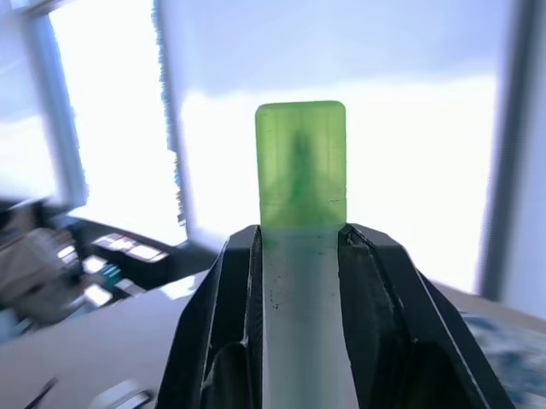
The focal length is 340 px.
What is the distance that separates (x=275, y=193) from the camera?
0.313ft

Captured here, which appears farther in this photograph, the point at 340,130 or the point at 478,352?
the point at 340,130

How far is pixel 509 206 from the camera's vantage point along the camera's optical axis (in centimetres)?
69.1

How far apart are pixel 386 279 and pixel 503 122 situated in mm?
777

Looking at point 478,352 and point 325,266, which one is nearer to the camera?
point 478,352

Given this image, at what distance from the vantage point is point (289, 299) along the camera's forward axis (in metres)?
0.101

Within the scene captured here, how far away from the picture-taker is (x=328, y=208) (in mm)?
95

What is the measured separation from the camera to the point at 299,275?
10.0 centimetres

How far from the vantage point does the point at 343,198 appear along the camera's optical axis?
9.5cm

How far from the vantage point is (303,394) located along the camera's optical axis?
0.102 meters

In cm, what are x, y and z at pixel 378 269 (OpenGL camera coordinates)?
(2.3, -1.4, -7.1)

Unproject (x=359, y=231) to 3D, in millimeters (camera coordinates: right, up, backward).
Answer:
(24, -7, -87)

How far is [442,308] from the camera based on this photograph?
6.3cm

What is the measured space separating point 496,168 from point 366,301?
30.95 inches

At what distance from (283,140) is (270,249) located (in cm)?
3.2

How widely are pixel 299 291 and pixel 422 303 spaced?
0.043 metres

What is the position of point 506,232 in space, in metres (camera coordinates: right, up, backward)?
(0.501, -0.058, -0.699)

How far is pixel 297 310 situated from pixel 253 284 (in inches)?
1.44

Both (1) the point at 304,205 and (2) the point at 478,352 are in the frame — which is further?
(1) the point at 304,205

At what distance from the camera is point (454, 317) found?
0.062 metres

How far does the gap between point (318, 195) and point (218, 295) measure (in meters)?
0.042
